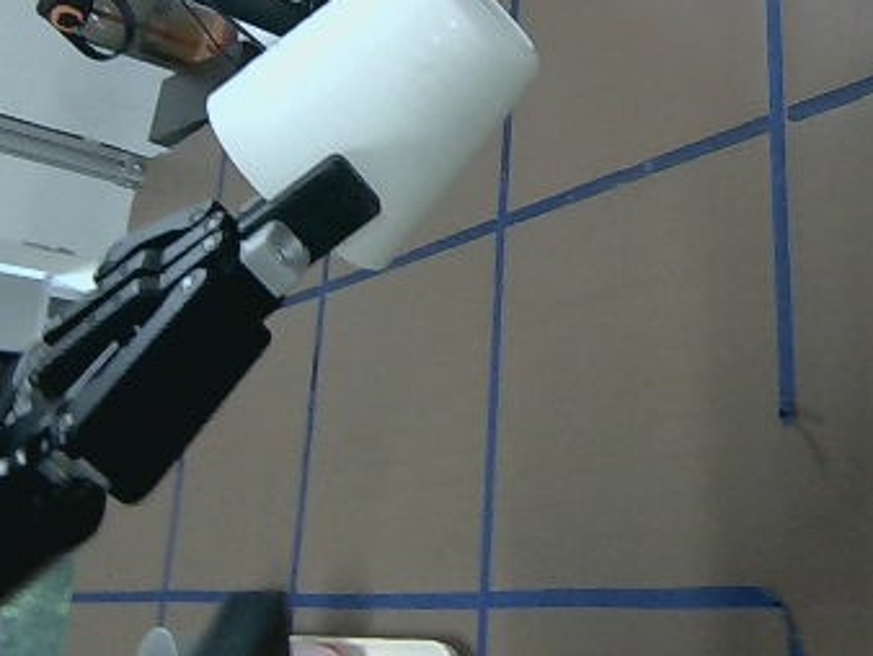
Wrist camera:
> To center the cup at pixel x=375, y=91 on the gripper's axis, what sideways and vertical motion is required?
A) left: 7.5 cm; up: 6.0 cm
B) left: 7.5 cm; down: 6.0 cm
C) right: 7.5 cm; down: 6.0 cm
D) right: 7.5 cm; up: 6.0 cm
A
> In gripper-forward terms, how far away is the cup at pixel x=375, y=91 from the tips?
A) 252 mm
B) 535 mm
A
